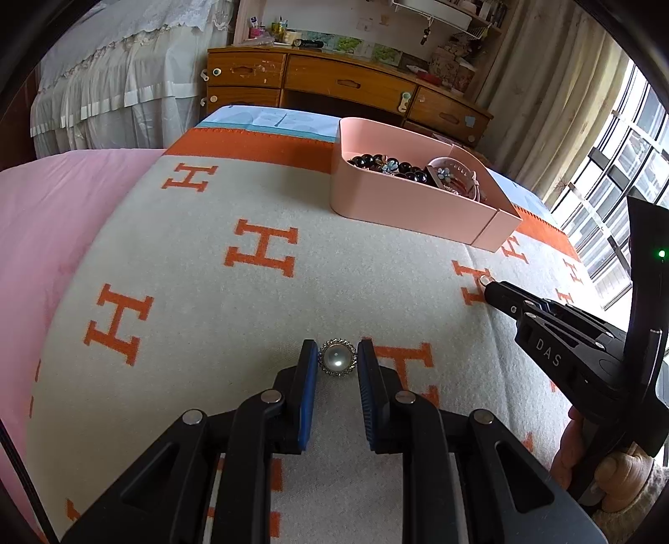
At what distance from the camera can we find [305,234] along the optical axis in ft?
0.599

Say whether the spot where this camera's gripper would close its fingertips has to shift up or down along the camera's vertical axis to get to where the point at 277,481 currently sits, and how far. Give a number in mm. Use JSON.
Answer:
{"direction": "down", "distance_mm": 57}

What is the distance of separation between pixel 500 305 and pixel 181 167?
31.1 centimetres

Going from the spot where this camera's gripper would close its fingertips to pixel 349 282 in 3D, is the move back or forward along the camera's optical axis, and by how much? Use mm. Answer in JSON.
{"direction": "forward", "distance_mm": 35}

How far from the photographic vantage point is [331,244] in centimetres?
18.2

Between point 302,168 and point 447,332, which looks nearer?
point 447,332

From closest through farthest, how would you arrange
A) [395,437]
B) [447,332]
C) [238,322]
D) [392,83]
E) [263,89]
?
1. [395,437]
2. [238,322]
3. [447,332]
4. [392,83]
5. [263,89]

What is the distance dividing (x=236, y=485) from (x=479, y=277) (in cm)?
22.3

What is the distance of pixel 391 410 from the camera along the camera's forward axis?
0.075 meters

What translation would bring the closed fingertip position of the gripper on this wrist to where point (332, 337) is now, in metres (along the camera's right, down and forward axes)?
(0.000, -0.005, 0.011)

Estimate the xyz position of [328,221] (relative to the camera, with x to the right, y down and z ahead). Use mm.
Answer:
(-4, -47, 195)

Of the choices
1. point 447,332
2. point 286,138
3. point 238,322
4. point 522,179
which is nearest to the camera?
point 238,322

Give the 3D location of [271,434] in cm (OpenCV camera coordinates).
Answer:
(-1.9, 4.6, 6.7)

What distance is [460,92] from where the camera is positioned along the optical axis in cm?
83.6

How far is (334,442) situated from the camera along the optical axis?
0.356 ft

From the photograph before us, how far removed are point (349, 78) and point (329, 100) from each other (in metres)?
0.172

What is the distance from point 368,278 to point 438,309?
2.13 inches

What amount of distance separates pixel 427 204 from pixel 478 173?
0.133 metres

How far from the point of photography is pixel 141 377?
102mm

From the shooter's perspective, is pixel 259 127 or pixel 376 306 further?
pixel 259 127

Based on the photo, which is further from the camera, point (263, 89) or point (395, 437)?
point (263, 89)

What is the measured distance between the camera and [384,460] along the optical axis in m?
0.106

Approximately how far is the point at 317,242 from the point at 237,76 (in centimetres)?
101.6

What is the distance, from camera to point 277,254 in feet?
0.547

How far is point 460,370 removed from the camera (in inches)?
5.66

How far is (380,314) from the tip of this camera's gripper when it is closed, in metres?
0.042

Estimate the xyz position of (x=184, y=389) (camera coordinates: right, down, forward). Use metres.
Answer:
(-0.075, 0.054, 0.106)
